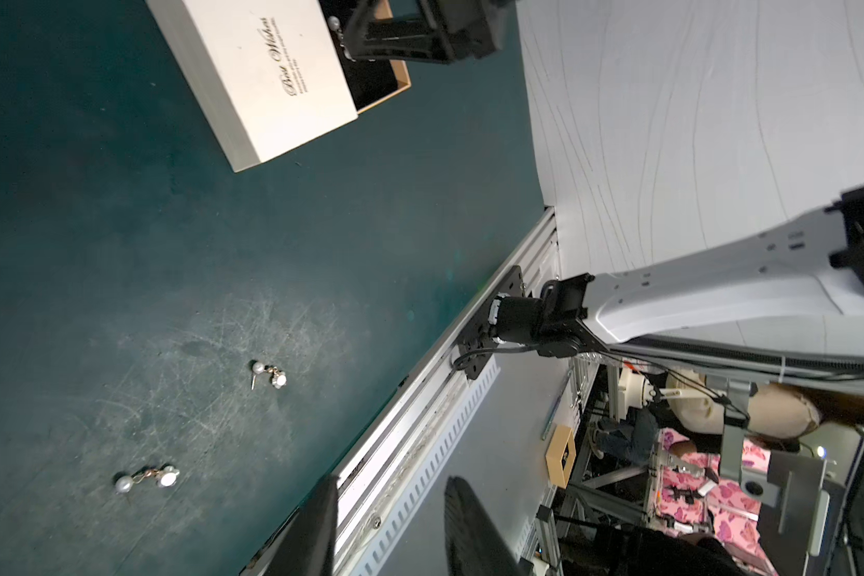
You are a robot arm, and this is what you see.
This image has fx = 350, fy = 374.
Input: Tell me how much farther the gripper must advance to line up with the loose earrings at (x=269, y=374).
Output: Roughly 14.4 cm
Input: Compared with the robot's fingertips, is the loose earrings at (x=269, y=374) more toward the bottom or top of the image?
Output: Top
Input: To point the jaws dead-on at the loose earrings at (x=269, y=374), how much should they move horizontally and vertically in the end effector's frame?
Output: 9.1 cm left and 7.3 cm down
